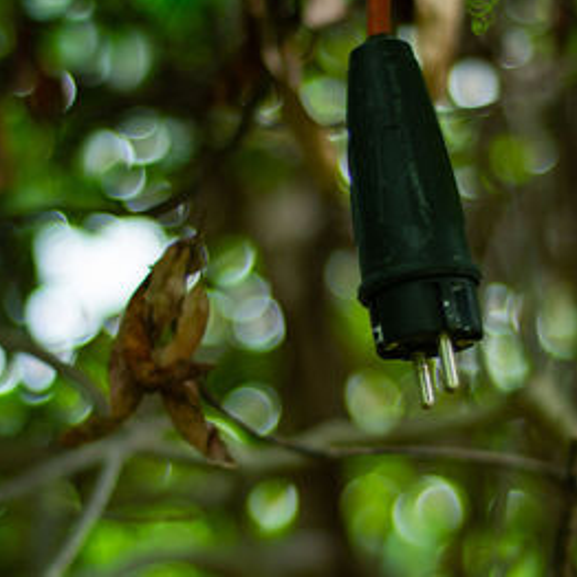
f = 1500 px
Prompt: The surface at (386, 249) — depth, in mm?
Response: 433 millimetres

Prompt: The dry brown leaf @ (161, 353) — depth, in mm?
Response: 527 millimetres

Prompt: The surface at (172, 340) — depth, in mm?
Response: 526 millimetres

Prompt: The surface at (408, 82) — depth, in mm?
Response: 459 millimetres

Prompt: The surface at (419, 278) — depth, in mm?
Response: 428 millimetres

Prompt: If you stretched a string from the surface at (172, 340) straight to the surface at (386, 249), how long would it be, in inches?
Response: 4.8 inches

